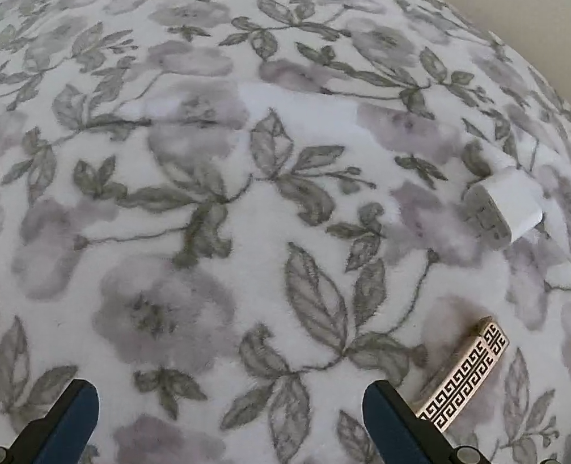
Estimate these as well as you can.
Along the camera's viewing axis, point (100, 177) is 18.7 cm out.
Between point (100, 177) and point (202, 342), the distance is 11.7 cm.
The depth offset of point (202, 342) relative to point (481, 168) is -6.3 cm.
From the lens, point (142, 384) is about 14.5 cm away.
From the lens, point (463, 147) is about 21.7 cm away.
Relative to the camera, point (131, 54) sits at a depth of 23.7 cm.
